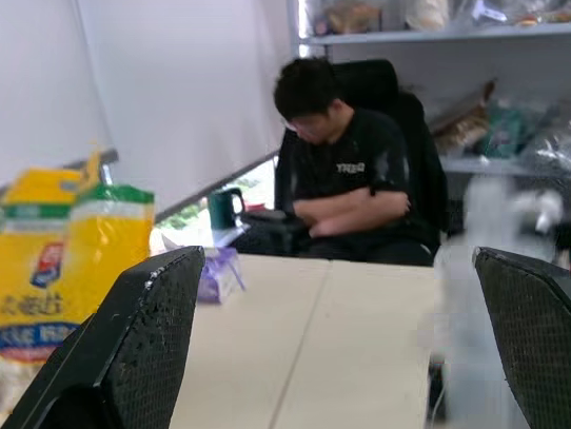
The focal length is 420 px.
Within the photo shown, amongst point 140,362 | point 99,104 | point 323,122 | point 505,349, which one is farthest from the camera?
point 323,122

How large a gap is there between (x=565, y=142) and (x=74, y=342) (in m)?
1.662

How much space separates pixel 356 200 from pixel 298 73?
0.393m

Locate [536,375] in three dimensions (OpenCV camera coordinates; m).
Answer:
(0.047, 0.030, 0.074)

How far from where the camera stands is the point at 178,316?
0.277 ft

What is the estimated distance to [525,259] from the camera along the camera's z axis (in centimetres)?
8.6

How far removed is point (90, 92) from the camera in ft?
3.217

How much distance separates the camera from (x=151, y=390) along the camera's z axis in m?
0.069

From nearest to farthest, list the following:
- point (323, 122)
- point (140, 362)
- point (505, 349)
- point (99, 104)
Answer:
point (140, 362) < point (505, 349) < point (99, 104) < point (323, 122)

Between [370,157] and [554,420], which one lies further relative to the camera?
[370,157]

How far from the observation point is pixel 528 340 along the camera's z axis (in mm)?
78

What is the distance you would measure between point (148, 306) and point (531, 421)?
7.4 centimetres

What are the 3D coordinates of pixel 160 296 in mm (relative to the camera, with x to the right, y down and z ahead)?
(-23, 15, 76)

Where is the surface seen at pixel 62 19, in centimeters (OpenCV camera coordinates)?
(-47.7, -41.8, 91.2)

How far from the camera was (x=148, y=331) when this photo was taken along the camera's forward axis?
0.228 feet

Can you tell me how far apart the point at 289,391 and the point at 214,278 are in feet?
0.781

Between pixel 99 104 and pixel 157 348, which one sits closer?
pixel 157 348

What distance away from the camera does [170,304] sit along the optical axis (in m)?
0.081

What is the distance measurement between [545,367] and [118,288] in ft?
0.255

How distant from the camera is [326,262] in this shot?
787 mm

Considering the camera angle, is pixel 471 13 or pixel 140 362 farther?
pixel 471 13

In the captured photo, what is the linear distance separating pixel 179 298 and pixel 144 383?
2.1 centimetres

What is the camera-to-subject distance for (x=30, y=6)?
854 mm
